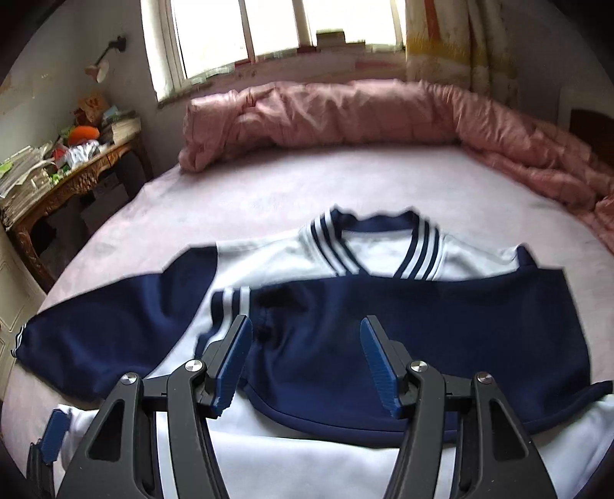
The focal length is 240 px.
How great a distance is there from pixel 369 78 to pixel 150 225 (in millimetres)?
948

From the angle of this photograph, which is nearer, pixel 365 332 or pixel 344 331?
pixel 365 332

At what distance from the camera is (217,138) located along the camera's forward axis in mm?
609

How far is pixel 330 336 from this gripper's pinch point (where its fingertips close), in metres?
0.092

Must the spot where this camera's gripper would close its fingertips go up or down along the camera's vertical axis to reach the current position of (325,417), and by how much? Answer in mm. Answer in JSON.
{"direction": "down", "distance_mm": 86}

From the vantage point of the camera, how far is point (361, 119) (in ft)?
1.941

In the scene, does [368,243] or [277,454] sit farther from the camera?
[368,243]

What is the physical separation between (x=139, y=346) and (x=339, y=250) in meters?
0.285

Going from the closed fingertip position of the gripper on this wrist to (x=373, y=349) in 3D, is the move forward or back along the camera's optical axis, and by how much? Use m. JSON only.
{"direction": "back", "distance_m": 0.037}

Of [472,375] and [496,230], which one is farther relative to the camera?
[496,230]

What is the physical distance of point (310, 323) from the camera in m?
0.227

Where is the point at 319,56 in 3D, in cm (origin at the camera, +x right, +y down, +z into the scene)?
(5.7, -83.3, 70.5)

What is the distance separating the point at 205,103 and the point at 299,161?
370 millimetres

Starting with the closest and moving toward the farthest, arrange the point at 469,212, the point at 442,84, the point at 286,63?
1. the point at 469,212
2. the point at 442,84
3. the point at 286,63

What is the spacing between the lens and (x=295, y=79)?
78.3 centimetres

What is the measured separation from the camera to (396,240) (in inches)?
12.15

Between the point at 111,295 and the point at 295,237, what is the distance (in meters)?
0.321

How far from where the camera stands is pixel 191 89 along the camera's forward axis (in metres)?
0.829

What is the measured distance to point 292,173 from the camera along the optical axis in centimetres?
52.9

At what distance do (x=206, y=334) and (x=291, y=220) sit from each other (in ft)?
0.737

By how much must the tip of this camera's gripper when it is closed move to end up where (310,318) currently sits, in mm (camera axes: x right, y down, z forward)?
(3, 23, 101)

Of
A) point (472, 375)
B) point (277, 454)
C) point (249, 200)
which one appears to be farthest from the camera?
point (249, 200)

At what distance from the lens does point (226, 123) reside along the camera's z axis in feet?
1.961

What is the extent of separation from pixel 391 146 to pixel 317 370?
646 mm

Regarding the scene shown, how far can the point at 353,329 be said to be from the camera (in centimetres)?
21.2

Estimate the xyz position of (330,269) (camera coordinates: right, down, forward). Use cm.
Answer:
(3.0, 1.3, 28.0)

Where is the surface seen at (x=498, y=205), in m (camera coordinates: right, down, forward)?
(0.384, -0.106, 0.344)
